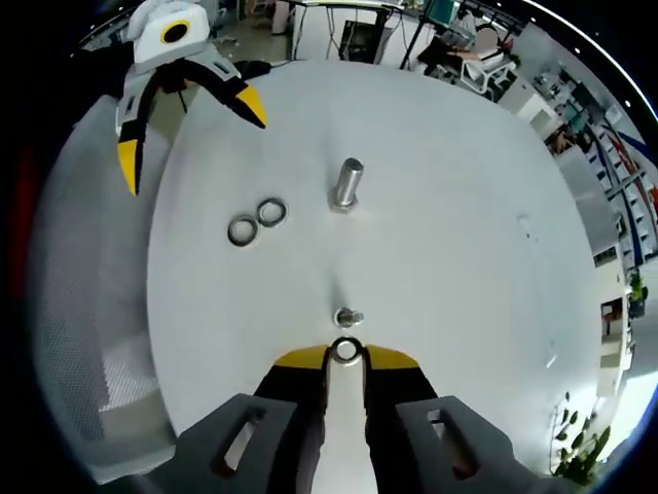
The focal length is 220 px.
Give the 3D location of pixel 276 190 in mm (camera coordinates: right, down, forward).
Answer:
(-71, -69, 236)

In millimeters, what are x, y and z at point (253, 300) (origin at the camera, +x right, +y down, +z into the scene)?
(-82, 47, 197)

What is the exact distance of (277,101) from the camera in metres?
0.290

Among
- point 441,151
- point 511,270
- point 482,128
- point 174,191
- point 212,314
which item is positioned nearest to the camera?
point 212,314

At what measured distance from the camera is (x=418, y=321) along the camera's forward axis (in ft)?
0.705

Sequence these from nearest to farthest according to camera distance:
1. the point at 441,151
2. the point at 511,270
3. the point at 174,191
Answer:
the point at 174,191 < the point at 511,270 < the point at 441,151

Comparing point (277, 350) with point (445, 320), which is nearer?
point (277, 350)

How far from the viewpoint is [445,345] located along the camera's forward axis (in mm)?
211

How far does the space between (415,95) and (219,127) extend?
39.5 cm

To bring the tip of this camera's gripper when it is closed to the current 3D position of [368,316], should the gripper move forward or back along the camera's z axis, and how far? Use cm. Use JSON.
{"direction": "forward", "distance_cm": 8.3}

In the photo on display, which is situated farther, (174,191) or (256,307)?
(174,191)

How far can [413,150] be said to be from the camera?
0.964 feet

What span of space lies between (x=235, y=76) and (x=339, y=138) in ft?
0.546

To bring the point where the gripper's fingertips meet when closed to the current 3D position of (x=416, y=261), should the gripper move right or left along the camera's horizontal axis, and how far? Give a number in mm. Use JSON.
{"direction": "right", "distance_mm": 85}

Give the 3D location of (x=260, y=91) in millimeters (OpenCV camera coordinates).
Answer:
(-140, -289, 296)

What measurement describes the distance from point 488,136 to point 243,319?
58.9 cm

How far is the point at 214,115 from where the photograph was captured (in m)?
0.264

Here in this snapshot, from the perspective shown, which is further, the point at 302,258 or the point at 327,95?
the point at 327,95

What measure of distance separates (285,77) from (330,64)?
0.420 feet

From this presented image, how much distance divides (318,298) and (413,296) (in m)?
0.102

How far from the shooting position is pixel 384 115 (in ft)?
1.025

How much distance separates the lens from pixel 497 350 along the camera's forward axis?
21.7 centimetres

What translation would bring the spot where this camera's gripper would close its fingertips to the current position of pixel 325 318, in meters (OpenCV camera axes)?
(-0.016, 0.003, 0.077)

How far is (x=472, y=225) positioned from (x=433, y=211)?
0.070 m

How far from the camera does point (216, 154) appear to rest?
0.241 m

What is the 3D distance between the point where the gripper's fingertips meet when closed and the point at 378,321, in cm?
9.1

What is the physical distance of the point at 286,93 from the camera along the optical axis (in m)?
0.300
